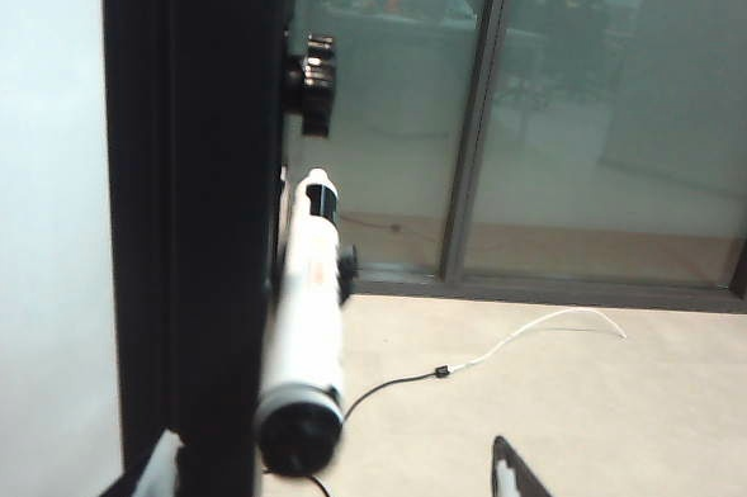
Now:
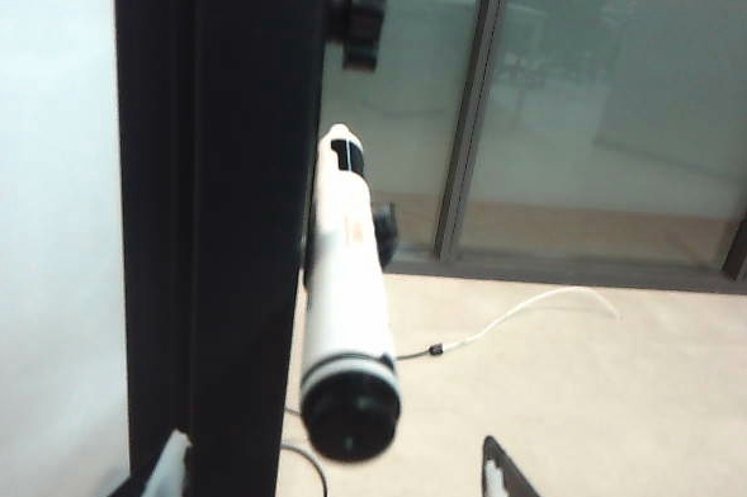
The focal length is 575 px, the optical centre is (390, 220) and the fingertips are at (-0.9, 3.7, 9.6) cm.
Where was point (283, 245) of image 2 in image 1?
[250, 287]
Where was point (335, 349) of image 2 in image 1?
[287, 380]
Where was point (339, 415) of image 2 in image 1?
[289, 438]
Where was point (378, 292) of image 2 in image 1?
[334, 328]
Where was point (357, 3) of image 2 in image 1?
[308, 84]
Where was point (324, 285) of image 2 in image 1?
[282, 323]
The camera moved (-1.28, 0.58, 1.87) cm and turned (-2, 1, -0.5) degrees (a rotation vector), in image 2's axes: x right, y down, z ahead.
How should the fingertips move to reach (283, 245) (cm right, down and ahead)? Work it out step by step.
In image 1: (250, 287)
Lens distortion: small
Without the rotation = (250, 287) rotated by (2, -1, 0.5) degrees = (239, 266)
Parallax in x = 239 − 283 = -44 px
Pixels from centre = 239 − 390 = -151 px
Depth = (focal length × move right − pixels from centre × move ahead) ÷ parallax = (575 × (-1.28) − (-151) × 1.87) ÷ (-44) = (-736 − (-282.37)) ÷ (-44) = -453.63 ÷ (-44) = 10.3 cm
Right of the camera = (x − centre x) × depth ÷ focal length = (283 − 390) × 10.3 ÷ 575 = -1.9 cm
Down from the camera = (y − centre y) × depth ÷ focal length = (245 − 220) × 10.3 ÷ 575 = 0.4 cm
From the fingertips = (right, down, depth) − fingertips = (-1.9, 0.4, 10.3) − (-0.9, 3.7, 9.6) = (-1.0, -3.3, 0.7) cm
Would the fingertips close on that exact spot? no
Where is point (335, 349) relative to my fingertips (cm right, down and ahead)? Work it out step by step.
In image 1: (287, 380)
Lens distortion: small
Without the rotation = (287, 380) rotated by (2, -1, 0.5) degrees = (276, 358)
Parallax in x = 276 − 335 = -59 px
Pixels from centre = 276 − 390 = -114 px
Depth = (focal length × move right − pixels from centre × move ahead) ÷ parallax = (575 × (-1.28) − (-114) × 1.87) ÷ (-59) = (-736 − (-213.18)) ÷ (-59) = -522.82 ÷ (-59) = 8.9 cm
Right of the camera = (x − centre x) × depth ÷ focal length = (335 − 390) × 8.9 ÷ 575 = -0.9 cm
Down from the camera = (y − centre y) × depth ÷ focal length = (349 − 220) × 8.9 ÷ 575 = 2.0 cm
From the fingertips = (right, down, depth) − fingertips = (-0.9, 2.0, 8.9) − (-0.9, 3.7, 9.6) = (0.0, -1.7, -0.7) cm
Would the fingertips close on that exact spot? no
